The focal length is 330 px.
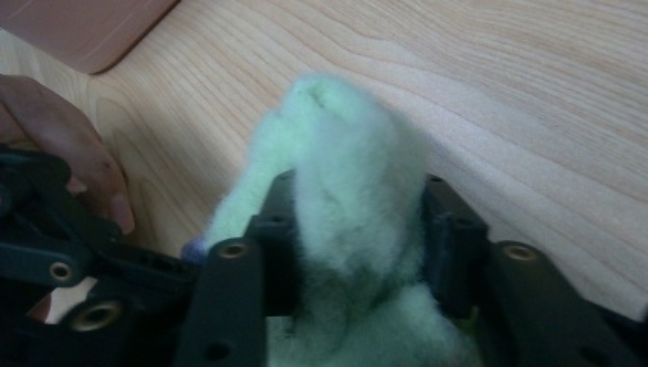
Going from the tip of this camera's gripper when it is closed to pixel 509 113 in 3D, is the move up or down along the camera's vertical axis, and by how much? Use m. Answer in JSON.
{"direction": "up", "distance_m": 0.031}

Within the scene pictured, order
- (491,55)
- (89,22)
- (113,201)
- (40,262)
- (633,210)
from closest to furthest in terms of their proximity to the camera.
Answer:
(40,262)
(633,210)
(491,55)
(113,201)
(89,22)

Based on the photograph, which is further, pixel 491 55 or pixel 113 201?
pixel 113 201

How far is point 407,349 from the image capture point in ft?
0.239

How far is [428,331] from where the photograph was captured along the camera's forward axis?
0.073 meters

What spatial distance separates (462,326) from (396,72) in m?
0.101

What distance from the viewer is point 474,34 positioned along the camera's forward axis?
132 millimetres

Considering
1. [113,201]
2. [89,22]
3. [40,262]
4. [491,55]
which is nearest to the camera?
[40,262]

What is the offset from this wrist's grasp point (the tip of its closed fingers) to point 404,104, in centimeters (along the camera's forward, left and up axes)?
(2.0, -2.3, 3.8)

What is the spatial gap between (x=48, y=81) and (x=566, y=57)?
329 millimetres

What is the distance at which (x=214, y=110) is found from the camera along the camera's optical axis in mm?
172

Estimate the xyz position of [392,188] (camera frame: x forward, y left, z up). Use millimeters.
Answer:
(84, -17, -1)

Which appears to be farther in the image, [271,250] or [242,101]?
[242,101]

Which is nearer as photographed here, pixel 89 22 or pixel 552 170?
pixel 552 170

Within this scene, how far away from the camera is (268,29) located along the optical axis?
0.180 meters

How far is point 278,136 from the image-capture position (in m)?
0.107

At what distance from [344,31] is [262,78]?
0.153 feet

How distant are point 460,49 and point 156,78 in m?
0.173

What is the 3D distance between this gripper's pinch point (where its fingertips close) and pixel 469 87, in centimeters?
6.4

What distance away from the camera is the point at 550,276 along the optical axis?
62 millimetres

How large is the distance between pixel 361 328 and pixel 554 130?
89 millimetres

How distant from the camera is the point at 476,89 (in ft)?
0.404

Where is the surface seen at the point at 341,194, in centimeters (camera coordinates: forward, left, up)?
(8.1, -0.4, -0.3)

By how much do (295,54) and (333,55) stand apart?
0.071ft

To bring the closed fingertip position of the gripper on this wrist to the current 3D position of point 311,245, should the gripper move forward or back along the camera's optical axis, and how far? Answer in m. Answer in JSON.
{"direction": "back", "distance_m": 0.035}

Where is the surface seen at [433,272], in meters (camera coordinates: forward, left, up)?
(0.078, -0.026, -0.021)

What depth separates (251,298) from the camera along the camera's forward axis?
0.057 meters
